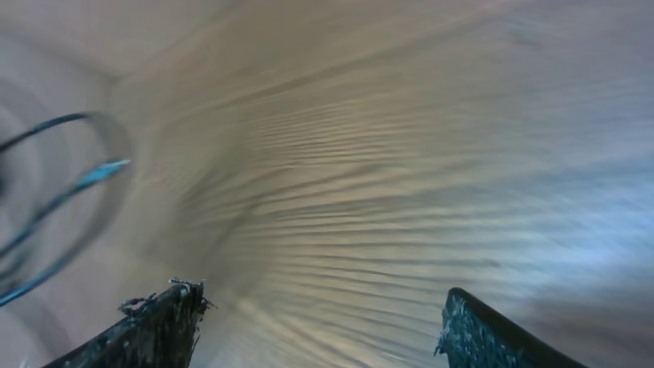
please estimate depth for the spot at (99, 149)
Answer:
80.3 cm
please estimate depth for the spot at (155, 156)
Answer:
53.1 cm
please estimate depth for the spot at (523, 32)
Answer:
19.0 cm
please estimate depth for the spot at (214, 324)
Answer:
31.8 cm
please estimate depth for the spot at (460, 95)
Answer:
20.7 cm
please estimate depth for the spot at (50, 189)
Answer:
76.7 cm
